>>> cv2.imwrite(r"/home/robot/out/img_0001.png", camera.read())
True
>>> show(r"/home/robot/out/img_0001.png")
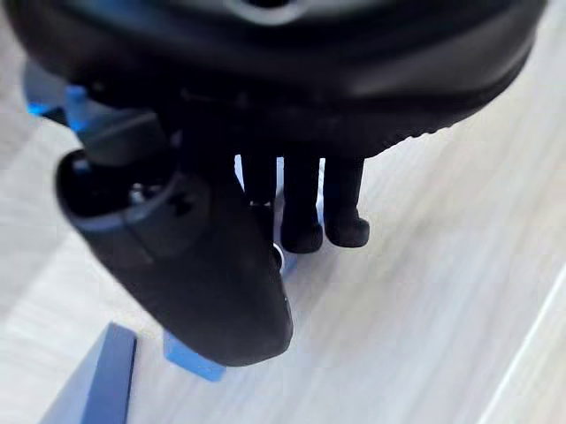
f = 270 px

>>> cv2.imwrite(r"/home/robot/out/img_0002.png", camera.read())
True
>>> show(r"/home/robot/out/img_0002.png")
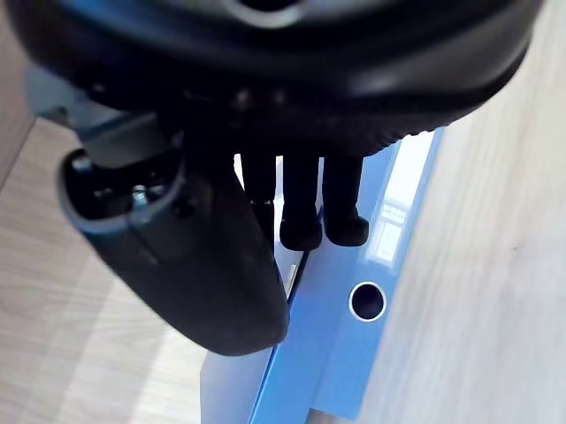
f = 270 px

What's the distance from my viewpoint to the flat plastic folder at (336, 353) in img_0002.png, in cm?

16.0 centimeters

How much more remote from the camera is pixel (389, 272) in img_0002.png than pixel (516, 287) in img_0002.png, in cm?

5.9 centimeters

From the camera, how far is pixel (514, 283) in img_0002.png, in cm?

11.2 centimeters

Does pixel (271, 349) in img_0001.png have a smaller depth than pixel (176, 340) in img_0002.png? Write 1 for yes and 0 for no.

1

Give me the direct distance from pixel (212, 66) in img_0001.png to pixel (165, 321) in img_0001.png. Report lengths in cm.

5.8 centimeters

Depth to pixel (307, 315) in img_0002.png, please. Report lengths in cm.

15.6 centimeters

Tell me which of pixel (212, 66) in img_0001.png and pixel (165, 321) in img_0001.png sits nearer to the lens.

pixel (212, 66) in img_0001.png

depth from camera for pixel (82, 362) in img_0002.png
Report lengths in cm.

33.1 centimeters

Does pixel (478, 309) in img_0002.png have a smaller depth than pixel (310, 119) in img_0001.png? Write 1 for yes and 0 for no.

0

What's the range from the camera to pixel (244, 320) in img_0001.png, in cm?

7.0 centimeters

